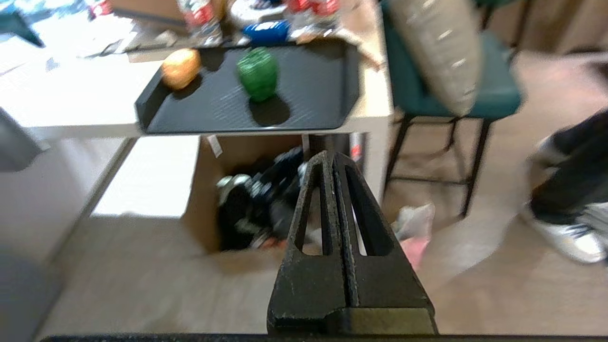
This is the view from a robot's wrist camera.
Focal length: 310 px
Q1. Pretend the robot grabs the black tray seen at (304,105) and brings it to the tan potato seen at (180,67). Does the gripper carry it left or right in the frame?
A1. Left.

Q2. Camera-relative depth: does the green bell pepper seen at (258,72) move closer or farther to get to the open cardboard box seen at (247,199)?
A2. Farther.

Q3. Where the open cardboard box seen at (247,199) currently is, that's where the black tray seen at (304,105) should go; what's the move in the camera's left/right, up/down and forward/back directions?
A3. Left by 23.3 cm / down by 23.4 cm / forward by 68.3 cm.

